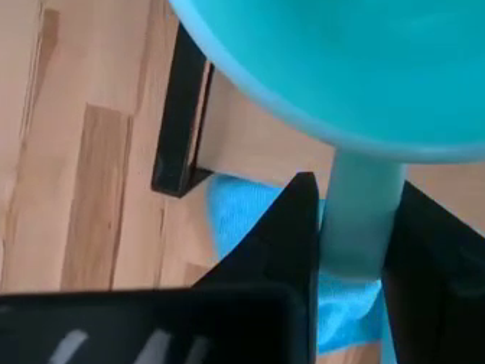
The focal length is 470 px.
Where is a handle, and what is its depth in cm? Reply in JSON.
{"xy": [368, 178], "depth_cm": 8.5}
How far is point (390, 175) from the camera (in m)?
0.09
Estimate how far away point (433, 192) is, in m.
0.18
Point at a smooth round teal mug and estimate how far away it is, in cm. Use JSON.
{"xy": [445, 2], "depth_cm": 11.1}
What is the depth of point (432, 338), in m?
0.07
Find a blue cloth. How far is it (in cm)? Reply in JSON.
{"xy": [351, 306], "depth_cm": 32.0}
